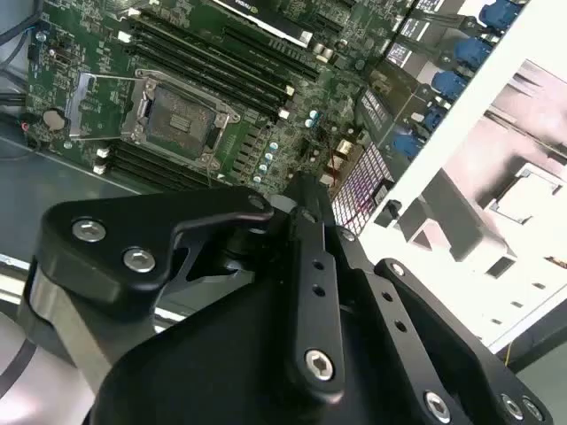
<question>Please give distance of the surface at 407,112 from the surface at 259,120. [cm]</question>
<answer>about 15.9 centimeters</answer>
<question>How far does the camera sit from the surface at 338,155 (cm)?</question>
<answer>about 34.1 centimeters</answer>
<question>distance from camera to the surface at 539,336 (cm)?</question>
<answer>about 173.2 centimeters</answer>
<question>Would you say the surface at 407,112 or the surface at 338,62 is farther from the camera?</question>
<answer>the surface at 338,62</answer>
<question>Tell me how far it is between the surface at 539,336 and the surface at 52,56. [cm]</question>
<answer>about 219.8 centimeters</answer>
